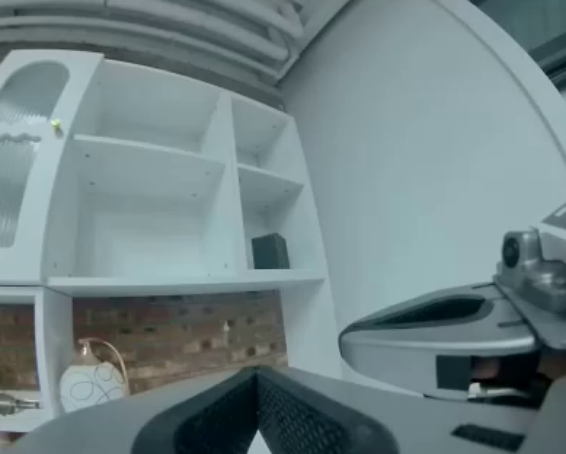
how far away is the spot at pixel (284, 67) from the camera in this shot
[metres] Reply in plain English.
Answer: The spot at pixel (284, 67) sits 1.218 m from the camera.
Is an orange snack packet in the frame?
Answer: no
